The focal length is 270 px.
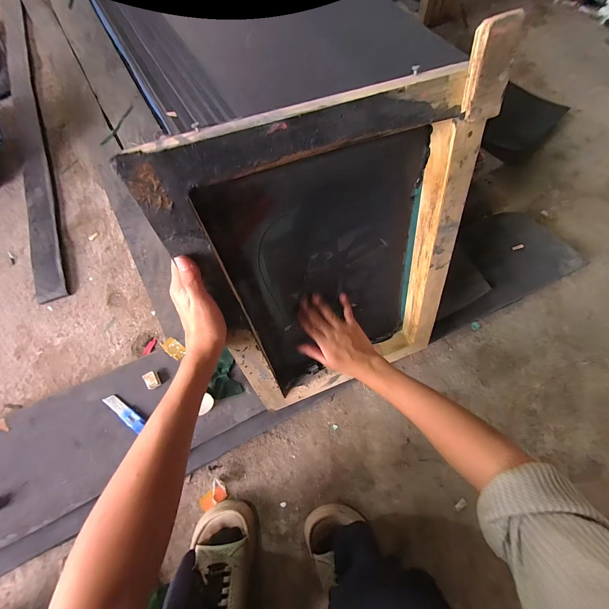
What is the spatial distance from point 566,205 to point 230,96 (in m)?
0.909

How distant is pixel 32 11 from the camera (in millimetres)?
1017

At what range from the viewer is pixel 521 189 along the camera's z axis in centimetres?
73.1

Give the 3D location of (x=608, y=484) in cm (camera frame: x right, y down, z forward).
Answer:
(57.2, 33.7, 50.8)

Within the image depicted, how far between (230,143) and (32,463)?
610 millimetres

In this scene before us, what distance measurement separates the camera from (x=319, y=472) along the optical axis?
1.696 ft

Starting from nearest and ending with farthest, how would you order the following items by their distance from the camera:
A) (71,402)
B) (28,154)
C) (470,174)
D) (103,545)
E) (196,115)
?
(103,545) < (470,174) < (196,115) < (71,402) < (28,154)

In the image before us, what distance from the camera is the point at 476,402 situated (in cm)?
55.9

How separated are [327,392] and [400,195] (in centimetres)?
35.3

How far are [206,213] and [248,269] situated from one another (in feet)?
0.265

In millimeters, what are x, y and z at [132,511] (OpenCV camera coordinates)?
(-133, 160, 214)

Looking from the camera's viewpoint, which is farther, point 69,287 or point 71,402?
point 69,287

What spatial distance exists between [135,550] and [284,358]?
0.910ft

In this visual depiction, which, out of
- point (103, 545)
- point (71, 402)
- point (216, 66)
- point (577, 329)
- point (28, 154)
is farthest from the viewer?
point (28, 154)

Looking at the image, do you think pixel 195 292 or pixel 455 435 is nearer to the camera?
pixel 195 292

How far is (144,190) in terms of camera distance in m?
0.205

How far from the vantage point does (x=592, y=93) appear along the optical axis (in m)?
0.991

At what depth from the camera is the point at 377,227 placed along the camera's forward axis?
13.66 inches

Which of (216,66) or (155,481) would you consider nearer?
(155,481)

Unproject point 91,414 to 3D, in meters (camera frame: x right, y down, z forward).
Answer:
(-0.375, 0.192, 0.488)

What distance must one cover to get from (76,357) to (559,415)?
39.12 inches

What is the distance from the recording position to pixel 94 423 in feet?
1.587

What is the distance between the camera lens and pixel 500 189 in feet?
2.339
